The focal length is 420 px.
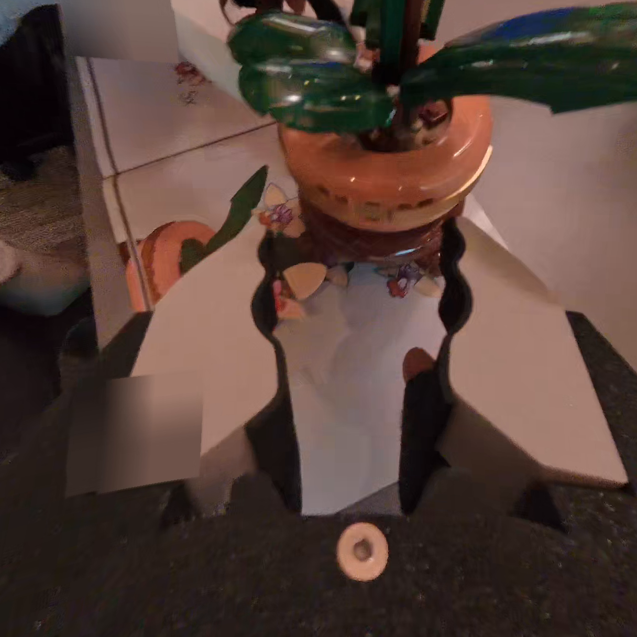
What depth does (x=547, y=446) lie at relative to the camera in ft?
0.211

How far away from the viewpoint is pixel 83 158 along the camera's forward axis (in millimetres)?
238

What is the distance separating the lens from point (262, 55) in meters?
0.131

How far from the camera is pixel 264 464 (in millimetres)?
81

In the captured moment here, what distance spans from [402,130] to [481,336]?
7.4cm

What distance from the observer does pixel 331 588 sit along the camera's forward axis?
0.168ft

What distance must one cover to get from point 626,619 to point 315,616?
0.107 feet

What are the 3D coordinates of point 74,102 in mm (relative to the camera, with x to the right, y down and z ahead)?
(-142, -131, 252)

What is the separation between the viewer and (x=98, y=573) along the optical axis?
55 millimetres

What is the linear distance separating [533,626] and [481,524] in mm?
10

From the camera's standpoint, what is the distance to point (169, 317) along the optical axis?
9.3cm

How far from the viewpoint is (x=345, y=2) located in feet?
0.549

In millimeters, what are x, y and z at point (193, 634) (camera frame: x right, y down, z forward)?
(-12, 31, 50)

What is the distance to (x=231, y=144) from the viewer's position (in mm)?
232

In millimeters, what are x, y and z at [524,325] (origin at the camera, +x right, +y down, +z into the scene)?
(43, 1, 83)
